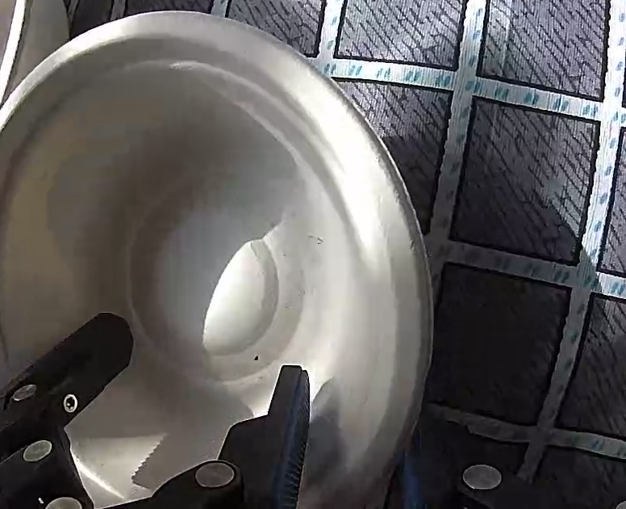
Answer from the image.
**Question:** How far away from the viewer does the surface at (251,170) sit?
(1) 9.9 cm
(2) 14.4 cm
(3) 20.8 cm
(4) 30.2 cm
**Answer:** 2

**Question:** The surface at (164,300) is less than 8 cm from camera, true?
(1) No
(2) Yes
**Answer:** 1

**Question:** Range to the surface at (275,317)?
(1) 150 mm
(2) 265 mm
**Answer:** 1

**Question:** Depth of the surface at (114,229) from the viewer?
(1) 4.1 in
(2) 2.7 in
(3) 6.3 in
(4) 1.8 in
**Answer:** 3

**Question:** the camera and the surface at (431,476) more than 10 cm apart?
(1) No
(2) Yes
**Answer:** 1

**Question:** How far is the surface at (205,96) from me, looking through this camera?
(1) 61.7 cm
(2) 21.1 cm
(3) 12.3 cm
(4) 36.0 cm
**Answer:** 3

